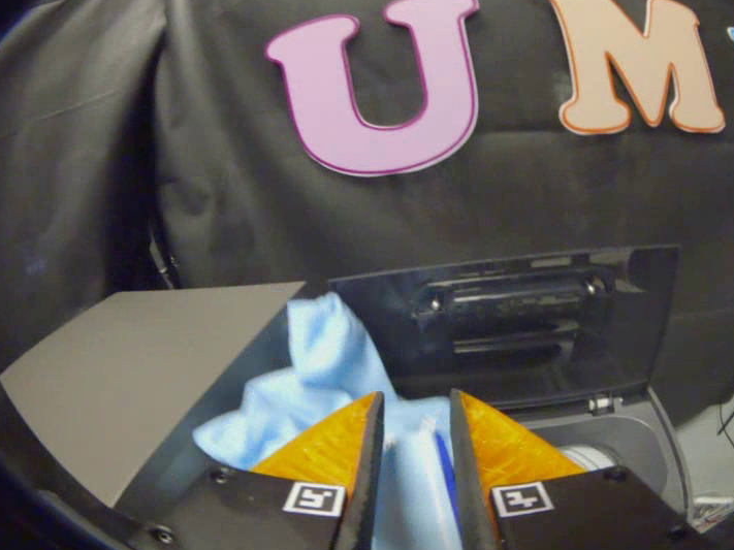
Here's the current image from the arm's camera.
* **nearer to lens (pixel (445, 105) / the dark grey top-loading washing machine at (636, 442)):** the dark grey top-loading washing machine at (636, 442)
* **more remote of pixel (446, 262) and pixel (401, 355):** pixel (446, 262)
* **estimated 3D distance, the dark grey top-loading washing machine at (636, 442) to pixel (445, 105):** 21 inches
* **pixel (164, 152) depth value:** 20 inches
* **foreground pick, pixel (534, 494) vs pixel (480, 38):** pixel (534, 494)
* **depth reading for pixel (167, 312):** 13 inches
